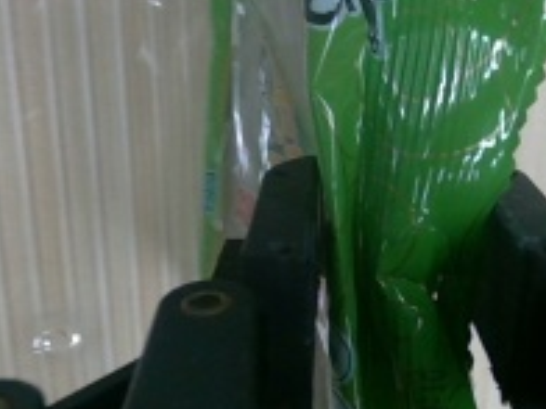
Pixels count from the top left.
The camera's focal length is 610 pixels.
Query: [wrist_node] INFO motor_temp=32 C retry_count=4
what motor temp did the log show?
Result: The log shows a motor temp of 32 C.
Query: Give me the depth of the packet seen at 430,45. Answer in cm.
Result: 7.6 cm.
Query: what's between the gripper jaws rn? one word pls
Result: Packet
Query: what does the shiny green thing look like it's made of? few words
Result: Thin, glossy plastic film
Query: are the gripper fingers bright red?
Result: No, the gripper fingers are black.
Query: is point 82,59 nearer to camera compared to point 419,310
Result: No.
